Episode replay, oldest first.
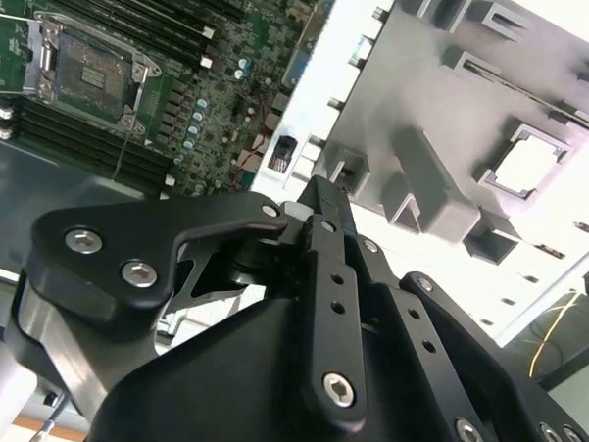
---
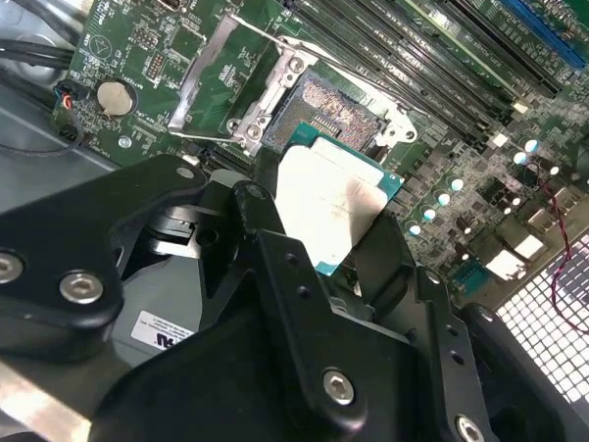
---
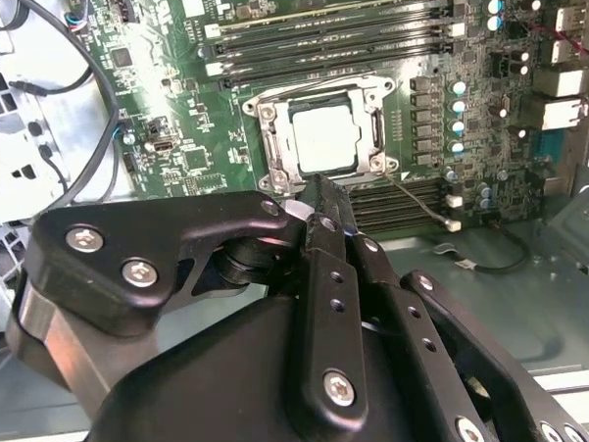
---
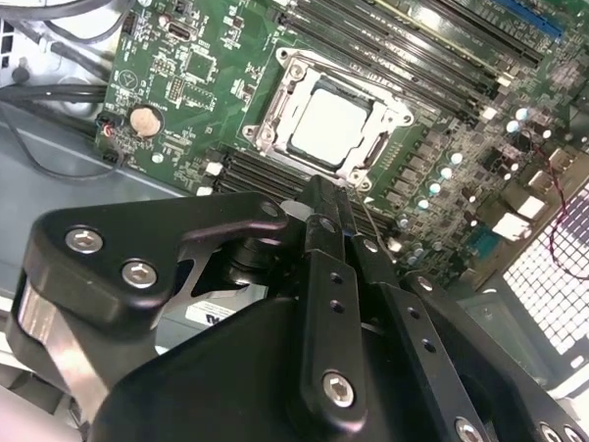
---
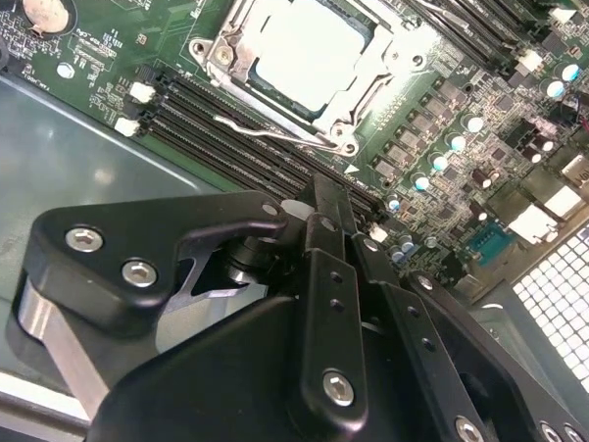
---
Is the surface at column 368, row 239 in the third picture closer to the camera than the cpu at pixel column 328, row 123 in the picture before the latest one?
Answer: yes
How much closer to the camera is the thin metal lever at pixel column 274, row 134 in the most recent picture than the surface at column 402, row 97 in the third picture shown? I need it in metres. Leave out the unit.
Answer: 0.050
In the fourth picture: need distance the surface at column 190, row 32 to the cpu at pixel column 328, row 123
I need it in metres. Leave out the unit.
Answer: 0.103
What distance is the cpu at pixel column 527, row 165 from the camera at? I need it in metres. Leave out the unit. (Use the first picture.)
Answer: 0.348
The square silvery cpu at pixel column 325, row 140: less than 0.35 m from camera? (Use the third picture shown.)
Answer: yes
